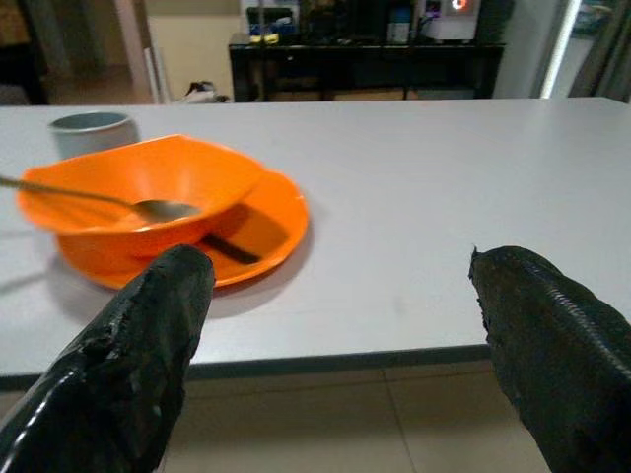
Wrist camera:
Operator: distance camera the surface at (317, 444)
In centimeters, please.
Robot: 84cm
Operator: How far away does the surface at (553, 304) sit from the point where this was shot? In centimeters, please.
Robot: 7cm
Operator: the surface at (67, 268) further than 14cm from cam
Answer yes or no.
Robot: yes
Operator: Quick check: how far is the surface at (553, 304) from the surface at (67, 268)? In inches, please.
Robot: 13in
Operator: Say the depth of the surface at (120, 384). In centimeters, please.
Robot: 6cm
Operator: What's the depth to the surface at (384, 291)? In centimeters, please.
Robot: 29cm
